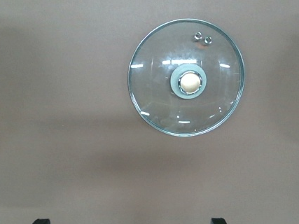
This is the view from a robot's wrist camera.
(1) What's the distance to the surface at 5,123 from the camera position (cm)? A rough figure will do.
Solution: It's roughly 57 centimetres from the lens.
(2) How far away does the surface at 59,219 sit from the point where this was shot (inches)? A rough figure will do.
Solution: About 25 inches.
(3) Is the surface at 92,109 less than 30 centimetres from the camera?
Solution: No
